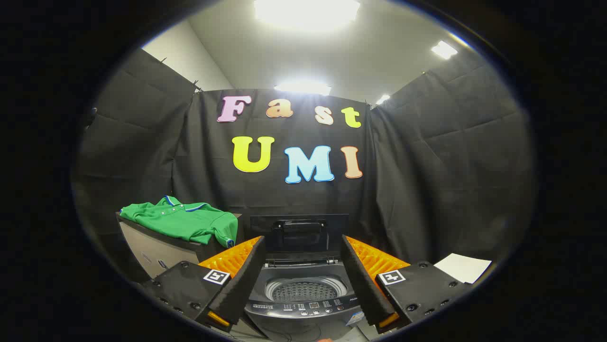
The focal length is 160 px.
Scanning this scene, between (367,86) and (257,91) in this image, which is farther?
(367,86)

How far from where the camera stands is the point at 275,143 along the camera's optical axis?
44.54 inches

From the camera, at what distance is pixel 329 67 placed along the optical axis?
189.2cm

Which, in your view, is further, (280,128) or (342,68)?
(342,68)

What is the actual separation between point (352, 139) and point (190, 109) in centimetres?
145.3

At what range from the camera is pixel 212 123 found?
1.01 metres

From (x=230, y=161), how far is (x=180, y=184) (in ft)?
1.45

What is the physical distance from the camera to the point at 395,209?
956mm

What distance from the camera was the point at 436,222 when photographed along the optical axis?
2.191ft

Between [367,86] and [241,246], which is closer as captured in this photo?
[241,246]

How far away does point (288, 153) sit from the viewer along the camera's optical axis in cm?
111.5

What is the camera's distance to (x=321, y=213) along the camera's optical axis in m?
1.09

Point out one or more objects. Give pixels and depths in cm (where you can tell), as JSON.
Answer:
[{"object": "washing machine", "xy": [304, 294], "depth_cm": 40.0}, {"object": "cabinet", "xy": [151, 252]}]

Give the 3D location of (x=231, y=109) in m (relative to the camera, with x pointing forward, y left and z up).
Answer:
(1.081, 0.652, 0.654)

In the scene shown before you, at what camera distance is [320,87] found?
2456 millimetres

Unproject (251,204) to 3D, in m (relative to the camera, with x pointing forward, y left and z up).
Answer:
(1.016, 0.398, -0.214)

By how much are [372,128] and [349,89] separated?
5.938 feet

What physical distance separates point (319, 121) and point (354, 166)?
0.52m
